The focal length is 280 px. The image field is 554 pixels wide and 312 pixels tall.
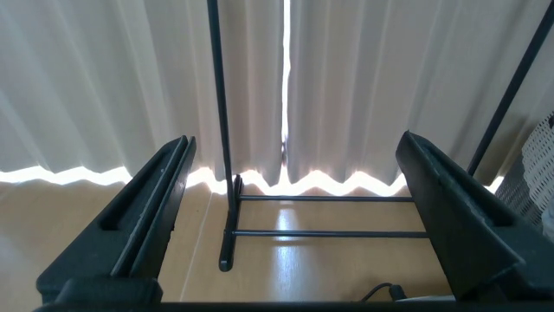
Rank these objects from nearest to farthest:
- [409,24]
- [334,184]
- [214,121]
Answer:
[409,24]
[214,121]
[334,184]

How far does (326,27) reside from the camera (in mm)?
839

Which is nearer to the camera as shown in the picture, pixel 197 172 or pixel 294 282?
pixel 294 282

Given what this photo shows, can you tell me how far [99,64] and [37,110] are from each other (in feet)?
1.119

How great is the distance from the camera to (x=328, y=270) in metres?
0.846

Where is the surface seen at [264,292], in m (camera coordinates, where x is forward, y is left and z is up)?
(0.793, 0.028, -0.386)

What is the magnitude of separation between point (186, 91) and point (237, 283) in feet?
2.070

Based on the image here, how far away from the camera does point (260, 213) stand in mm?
1029

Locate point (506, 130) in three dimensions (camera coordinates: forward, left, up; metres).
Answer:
(0.980, -0.804, 0.082)

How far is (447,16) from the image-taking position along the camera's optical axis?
2.572 feet

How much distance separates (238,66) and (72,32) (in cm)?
50.5

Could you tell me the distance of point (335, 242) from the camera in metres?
0.929

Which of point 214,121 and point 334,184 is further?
point 334,184

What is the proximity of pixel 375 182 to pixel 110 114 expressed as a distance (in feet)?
3.347

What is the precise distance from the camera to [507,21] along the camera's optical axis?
78.5 cm

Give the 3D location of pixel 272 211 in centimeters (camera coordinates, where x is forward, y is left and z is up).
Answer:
(103.9, 0.8, -20.6)

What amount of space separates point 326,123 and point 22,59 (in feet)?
3.356

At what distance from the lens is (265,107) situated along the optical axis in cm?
96.1

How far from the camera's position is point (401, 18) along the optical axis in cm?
81.8

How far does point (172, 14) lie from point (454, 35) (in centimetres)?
82.6

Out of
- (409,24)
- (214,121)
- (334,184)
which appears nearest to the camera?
(409,24)

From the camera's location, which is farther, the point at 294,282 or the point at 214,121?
the point at 214,121

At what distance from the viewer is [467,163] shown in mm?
1082
